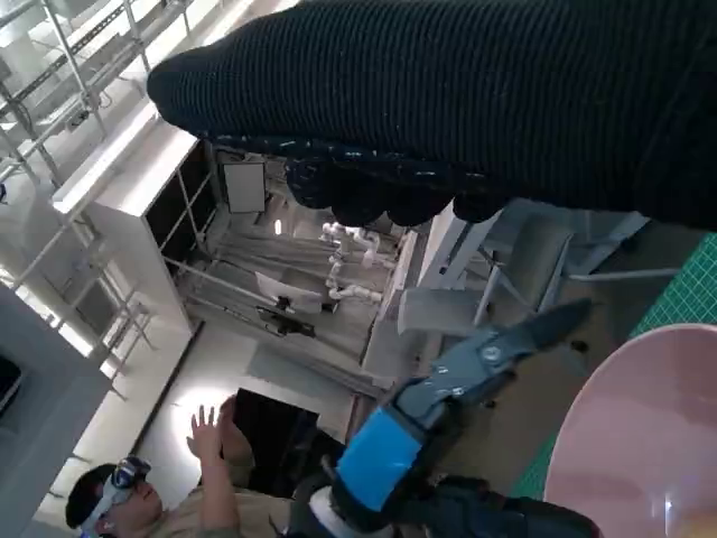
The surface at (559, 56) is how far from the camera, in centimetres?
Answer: 7.3 cm.
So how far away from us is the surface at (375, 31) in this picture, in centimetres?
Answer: 8.3 cm.
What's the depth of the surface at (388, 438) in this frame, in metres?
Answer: 0.228 m.
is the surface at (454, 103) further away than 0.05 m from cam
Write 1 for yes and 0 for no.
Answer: 1
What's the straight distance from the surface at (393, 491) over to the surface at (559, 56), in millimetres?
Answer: 215 mm.
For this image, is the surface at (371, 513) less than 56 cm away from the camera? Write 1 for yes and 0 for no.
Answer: 1
